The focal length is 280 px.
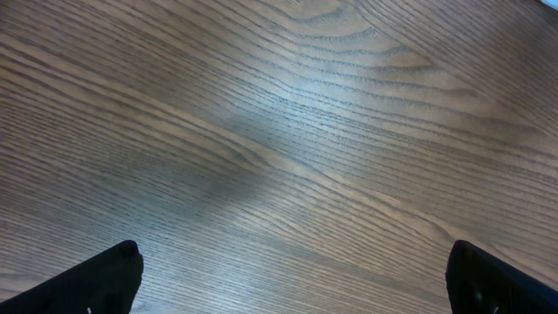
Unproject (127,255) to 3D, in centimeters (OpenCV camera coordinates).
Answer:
(-4.7, 3.0, 8.7)

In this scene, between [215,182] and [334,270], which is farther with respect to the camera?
[334,270]

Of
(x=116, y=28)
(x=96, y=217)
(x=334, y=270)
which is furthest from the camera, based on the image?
(x=334, y=270)

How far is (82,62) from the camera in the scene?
0.19 metres

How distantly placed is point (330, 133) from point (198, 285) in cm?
17.1

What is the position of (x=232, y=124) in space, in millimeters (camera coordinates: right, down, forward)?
(-37, -26, 220)

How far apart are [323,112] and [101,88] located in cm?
16.6

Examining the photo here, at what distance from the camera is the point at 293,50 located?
0.22 metres

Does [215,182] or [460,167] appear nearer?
[215,182]

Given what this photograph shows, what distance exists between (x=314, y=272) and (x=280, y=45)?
19.8 centimetres

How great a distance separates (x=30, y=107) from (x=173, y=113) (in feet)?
0.31

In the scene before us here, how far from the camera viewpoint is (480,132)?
26.2cm

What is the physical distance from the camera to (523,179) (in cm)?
28.3

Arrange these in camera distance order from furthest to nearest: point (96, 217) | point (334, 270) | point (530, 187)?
point (530, 187) → point (334, 270) → point (96, 217)

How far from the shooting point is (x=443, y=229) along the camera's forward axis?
277mm

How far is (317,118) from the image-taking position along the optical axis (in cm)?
23.1

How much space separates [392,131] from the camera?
0.25 meters

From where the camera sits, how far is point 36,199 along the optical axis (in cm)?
20.5

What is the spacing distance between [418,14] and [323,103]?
0.11 m

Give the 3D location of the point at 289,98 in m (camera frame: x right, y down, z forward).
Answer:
(0.007, -0.046, 0.224)

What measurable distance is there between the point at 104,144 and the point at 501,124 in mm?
344

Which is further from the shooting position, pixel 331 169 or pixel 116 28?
pixel 331 169

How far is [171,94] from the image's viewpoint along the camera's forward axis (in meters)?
0.21
